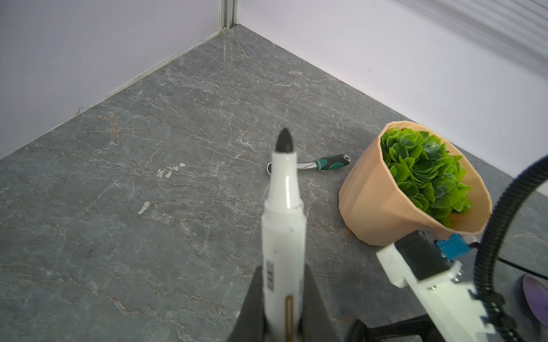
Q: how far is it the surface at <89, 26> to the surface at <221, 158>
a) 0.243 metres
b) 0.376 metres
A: a)
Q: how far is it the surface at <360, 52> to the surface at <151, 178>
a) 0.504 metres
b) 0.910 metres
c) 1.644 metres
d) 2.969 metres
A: a)
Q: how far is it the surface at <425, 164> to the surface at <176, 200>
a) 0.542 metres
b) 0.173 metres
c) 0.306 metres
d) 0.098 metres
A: c)
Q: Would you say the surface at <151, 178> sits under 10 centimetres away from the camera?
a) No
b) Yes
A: a)
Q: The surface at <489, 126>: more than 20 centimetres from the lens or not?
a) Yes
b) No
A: a)
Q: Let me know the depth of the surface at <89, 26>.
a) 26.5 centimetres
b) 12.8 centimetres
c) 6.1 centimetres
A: a)
